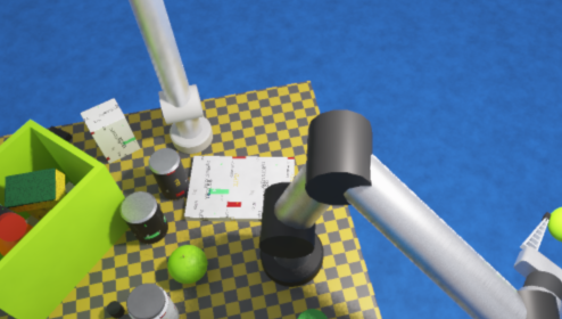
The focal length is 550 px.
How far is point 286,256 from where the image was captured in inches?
41.18

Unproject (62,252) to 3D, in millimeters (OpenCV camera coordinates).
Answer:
(-419, 179, 1096)

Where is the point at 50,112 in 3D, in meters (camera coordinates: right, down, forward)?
(-0.968, -0.196, 2.446)

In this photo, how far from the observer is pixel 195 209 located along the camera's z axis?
1248 millimetres

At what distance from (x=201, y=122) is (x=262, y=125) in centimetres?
14.6

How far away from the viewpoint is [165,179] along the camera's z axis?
1.20 m

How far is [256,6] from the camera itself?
273.9 cm

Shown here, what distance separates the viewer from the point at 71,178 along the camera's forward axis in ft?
4.25

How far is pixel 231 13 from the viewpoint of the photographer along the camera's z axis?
8.929ft

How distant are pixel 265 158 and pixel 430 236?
58.6 centimetres

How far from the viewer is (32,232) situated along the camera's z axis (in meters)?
1.01

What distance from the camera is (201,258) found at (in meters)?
1.14

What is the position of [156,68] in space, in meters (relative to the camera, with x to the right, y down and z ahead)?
(-0.247, -0.180, 1.143)

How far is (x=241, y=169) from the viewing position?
1298 millimetres
